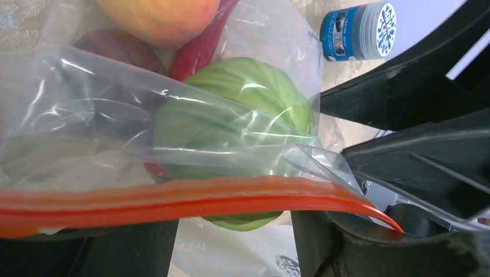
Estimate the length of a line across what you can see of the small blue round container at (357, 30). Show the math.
Actual size ≈ 8.8 cm
Edges: (320, 34), (395, 29)
Size in pixels = √((395 - 320)² + (34 - 29)²) = 75 px
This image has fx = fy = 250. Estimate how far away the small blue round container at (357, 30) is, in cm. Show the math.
Distance from the camera = focal length × actual size / size in pixels = 250 × 8.8 / 75 = 29.3 cm
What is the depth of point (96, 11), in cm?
15.3
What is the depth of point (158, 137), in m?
0.137
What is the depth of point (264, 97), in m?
0.137
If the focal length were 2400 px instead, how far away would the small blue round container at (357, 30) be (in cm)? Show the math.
Distance from the camera = focal length × actual size / size in pixels = 2400 × 8.8 / 75 = 281.6 cm
